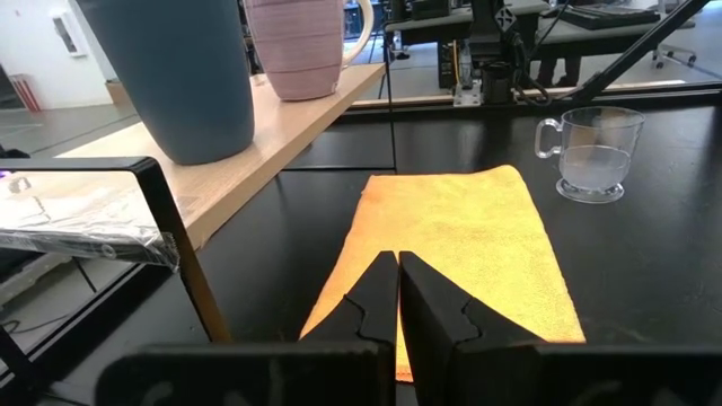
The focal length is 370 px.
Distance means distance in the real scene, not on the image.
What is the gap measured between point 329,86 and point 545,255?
242mm

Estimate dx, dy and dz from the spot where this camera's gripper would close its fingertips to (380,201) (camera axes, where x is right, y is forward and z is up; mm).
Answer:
(10, 324, 25)

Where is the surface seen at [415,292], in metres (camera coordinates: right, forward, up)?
(0.011, 0.080, -0.019)

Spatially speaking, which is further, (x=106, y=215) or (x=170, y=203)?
(x=106, y=215)

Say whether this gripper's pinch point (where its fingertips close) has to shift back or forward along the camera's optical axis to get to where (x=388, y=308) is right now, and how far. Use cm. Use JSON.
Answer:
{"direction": "back", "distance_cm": 4.0}

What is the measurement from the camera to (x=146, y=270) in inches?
14.41

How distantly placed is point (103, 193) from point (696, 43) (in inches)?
181.31

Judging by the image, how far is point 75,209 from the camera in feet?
0.57

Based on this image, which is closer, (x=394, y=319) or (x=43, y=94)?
(x=394, y=319)

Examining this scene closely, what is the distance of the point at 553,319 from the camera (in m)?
0.25

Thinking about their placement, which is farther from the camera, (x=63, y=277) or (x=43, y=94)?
(x=43, y=94)

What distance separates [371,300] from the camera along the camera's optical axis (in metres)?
0.07

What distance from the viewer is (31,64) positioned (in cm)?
434.8

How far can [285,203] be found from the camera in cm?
47.3

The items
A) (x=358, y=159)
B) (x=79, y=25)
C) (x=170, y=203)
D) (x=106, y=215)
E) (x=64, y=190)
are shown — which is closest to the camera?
(x=170, y=203)

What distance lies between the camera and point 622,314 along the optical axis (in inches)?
10.07

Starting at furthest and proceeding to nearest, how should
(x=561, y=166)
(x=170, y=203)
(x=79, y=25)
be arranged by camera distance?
(x=79, y=25) → (x=561, y=166) → (x=170, y=203)

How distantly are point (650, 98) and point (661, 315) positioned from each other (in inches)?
20.23

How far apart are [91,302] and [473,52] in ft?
2.12

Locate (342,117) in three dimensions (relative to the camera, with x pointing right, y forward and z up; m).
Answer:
(-0.045, 0.773, 0.187)

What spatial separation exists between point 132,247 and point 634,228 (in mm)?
393

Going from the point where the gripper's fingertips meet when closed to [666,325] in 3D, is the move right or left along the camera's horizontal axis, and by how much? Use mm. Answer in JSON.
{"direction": "right", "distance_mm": 194}

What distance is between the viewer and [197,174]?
0.667ft

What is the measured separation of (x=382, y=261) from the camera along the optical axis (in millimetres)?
98

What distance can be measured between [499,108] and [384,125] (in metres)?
0.21

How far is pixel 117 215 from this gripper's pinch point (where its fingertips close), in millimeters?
132

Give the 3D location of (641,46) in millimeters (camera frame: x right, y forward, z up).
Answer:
(447, 581, 257)
